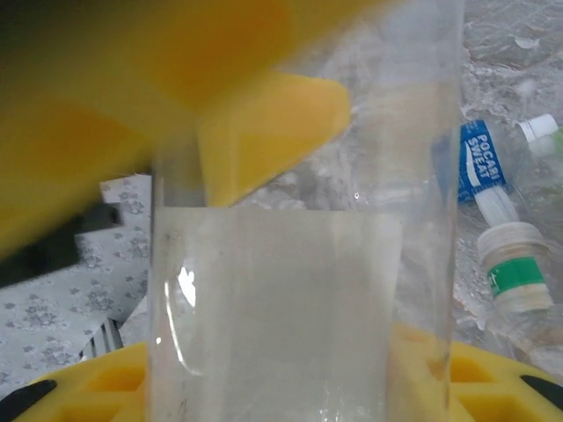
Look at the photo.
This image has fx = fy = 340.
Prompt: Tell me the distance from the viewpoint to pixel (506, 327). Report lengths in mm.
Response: 239 millimetres.

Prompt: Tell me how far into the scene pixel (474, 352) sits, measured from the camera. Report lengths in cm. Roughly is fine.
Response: 7 centimetres.

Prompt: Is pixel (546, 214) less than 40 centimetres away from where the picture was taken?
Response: Yes.

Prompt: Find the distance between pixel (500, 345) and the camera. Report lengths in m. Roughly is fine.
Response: 0.24 metres.

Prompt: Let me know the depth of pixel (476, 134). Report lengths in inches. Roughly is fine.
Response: 10 inches.

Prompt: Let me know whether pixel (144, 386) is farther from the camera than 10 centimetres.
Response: No.

